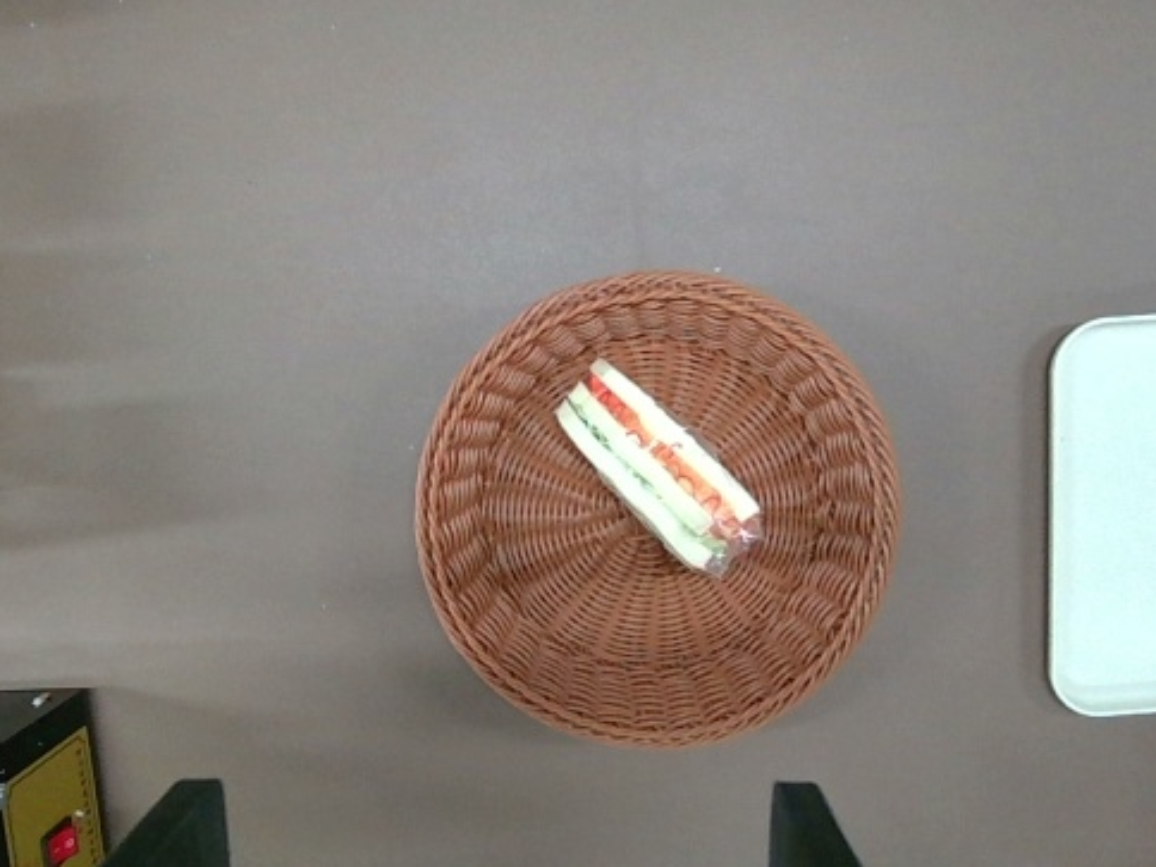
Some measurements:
Which of the basket at column 521, row 607 or the sandwich could be photographed in full against the smaller backdrop? the sandwich
Is it a mistake to think the basket at column 521, row 607 is smaller in real life than the sandwich? yes
